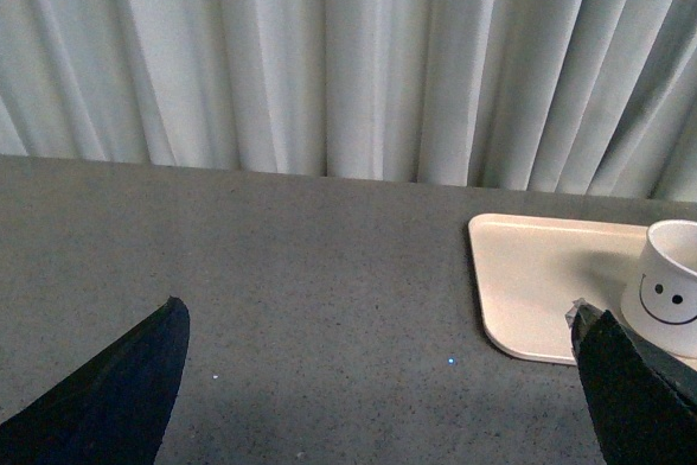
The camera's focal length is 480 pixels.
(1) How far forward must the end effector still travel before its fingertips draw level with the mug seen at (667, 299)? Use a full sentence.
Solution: Along the tool axis, the mug seen at (667, 299) sits beyond the tool tip by 22.0 cm.
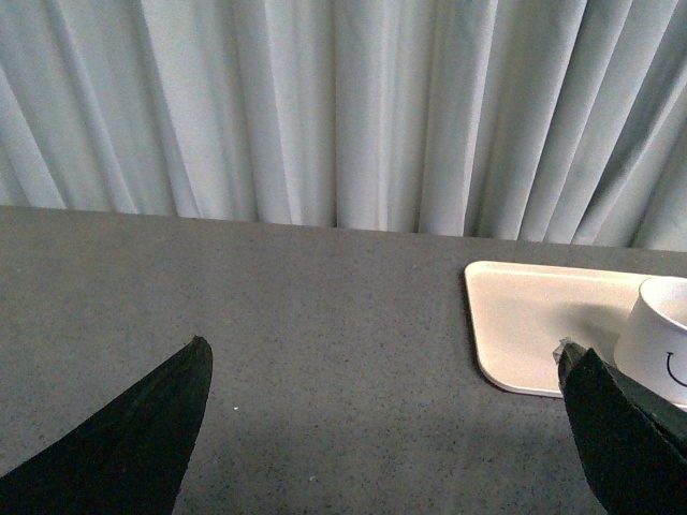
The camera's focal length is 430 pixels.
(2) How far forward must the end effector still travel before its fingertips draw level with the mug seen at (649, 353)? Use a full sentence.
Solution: Along the tool axis, the mug seen at (649, 353) sits beyond the tool tip by 21.2 cm.
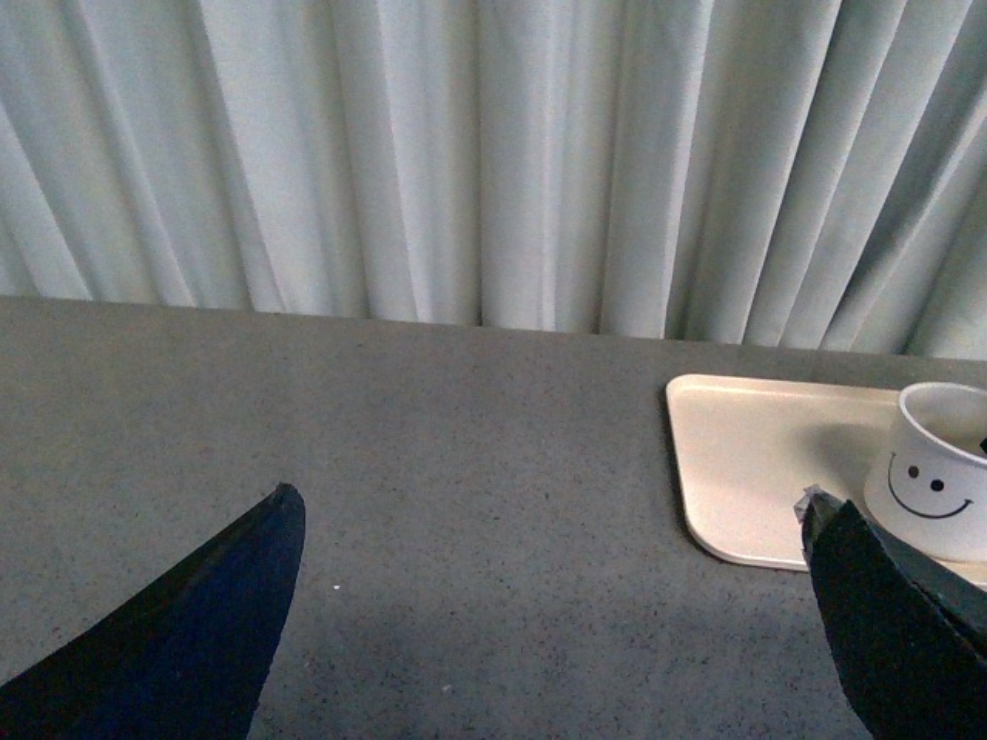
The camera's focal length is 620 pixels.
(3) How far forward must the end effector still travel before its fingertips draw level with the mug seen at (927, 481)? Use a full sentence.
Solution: Along the tool axis, the mug seen at (927, 481) sits beyond the tool tip by 22.0 cm.
